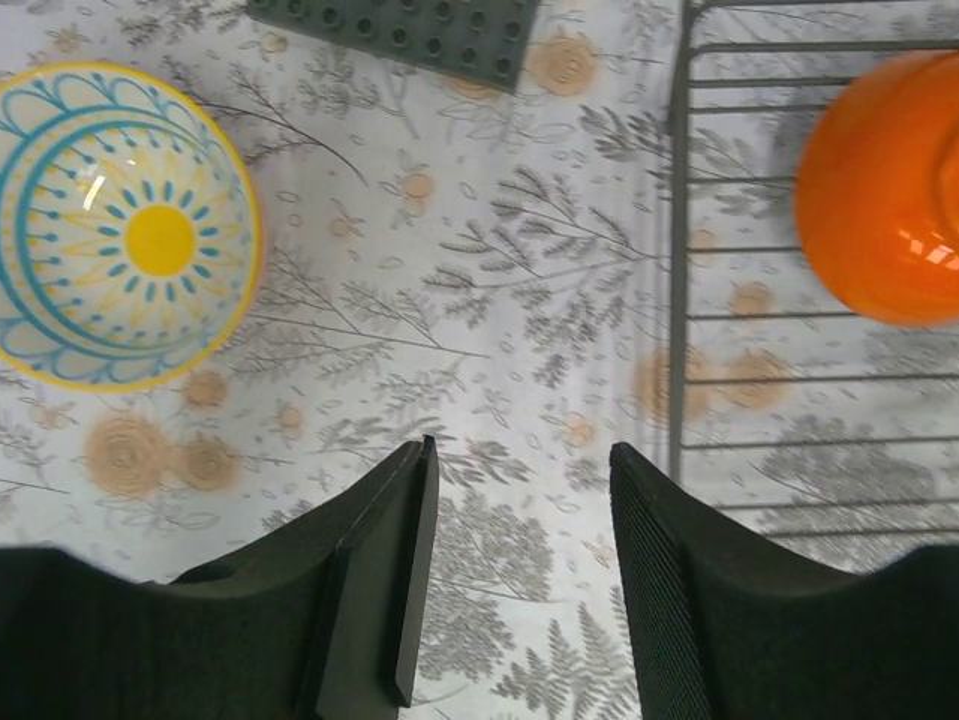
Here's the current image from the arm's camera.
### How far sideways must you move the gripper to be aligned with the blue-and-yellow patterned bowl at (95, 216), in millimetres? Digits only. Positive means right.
-187

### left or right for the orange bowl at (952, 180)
right

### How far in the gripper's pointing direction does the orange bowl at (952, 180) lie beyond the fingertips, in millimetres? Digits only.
118

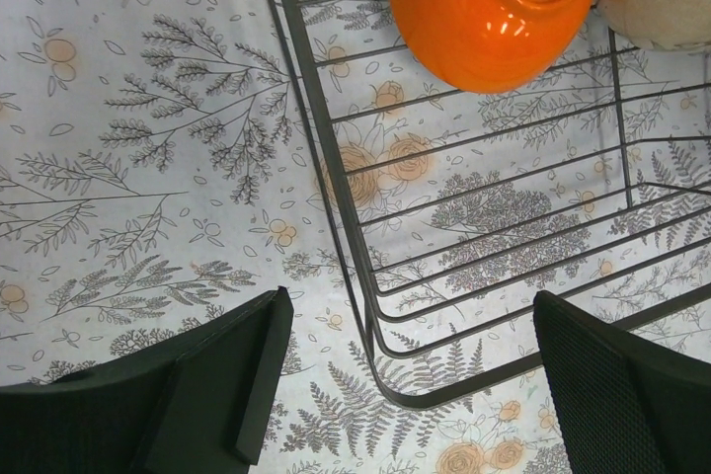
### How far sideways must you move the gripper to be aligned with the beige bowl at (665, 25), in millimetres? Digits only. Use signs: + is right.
+129

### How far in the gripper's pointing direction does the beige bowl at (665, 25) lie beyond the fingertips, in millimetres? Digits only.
141

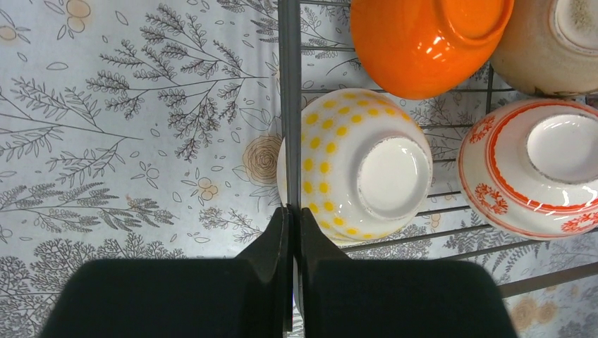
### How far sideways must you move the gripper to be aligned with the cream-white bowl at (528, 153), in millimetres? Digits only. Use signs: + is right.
+151

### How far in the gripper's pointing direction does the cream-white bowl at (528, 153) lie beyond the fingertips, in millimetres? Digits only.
54

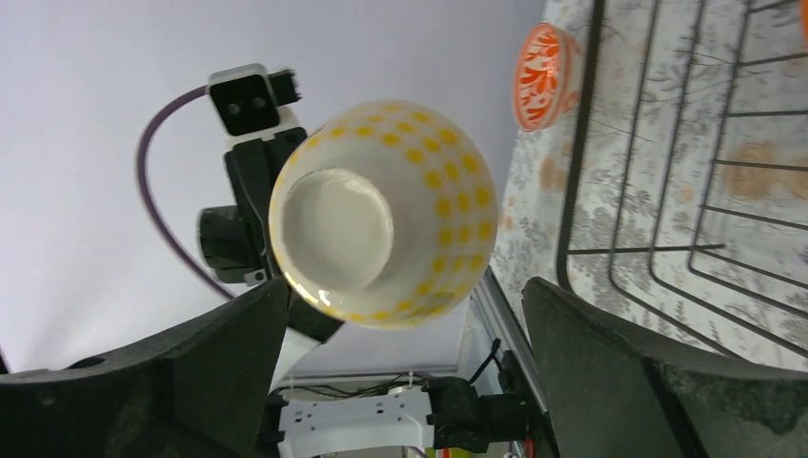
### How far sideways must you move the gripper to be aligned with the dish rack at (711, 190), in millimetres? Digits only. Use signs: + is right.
+224

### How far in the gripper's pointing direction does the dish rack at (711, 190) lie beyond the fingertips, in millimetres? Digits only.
135

